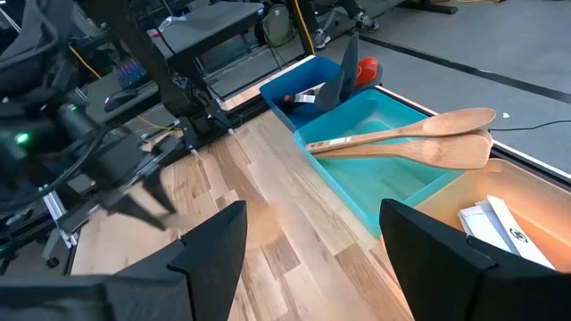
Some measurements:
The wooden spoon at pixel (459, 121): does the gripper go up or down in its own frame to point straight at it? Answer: Down.
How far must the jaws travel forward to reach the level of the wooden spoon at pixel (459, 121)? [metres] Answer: Approximately 0.282 metres.
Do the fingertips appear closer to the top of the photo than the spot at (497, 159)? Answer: No.
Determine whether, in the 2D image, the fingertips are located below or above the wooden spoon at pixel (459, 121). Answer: Below.
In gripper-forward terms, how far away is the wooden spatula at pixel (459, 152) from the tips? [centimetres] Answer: Approximately 25.2 centimetres.
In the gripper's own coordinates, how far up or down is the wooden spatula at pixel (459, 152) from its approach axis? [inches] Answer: Down 2.4 inches.
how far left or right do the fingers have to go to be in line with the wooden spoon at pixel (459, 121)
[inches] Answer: Right 8.4 inches.
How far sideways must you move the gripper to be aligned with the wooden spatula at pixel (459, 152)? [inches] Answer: Right 8.0 inches.
